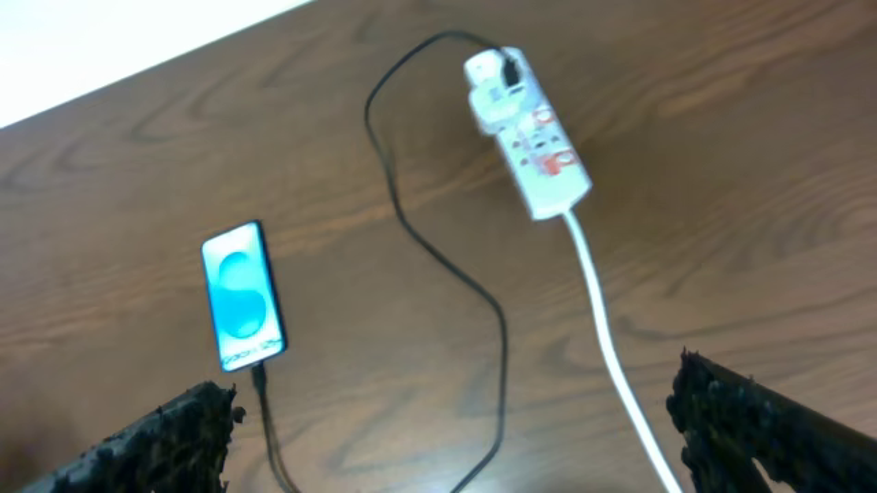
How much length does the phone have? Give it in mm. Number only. 155
